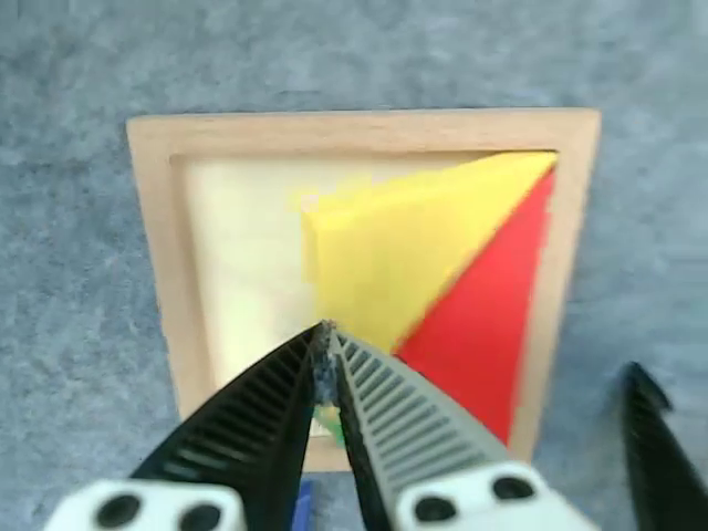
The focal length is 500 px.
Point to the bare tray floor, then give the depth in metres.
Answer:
(242, 254), 0.152 metres

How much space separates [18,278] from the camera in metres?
0.161

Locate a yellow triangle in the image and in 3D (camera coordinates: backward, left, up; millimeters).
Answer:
(409, 243), at (-144, -16, 6)

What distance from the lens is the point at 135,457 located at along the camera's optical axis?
0.190 meters

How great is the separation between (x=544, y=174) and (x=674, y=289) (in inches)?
2.38

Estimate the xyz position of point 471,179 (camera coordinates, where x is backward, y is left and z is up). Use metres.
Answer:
(-0.136, -0.032, 0.023)

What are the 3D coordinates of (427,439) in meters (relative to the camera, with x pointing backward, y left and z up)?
(-0.088, -0.013, -0.031)

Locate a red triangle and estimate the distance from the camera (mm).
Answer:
(487, 322), 155 mm

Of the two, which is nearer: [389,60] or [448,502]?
[448,502]

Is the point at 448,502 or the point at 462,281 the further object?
the point at 462,281

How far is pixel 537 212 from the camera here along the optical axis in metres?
0.140

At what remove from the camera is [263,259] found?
0.153 m

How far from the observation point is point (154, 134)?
0.447 feet

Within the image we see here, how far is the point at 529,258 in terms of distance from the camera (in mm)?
146

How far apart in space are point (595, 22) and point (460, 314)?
86mm

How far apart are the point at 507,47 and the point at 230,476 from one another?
0.117 meters

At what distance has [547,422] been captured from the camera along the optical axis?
17.7cm

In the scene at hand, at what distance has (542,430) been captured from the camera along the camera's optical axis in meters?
0.178

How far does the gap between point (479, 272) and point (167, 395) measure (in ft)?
0.380

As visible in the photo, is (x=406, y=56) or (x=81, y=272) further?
(x=81, y=272)
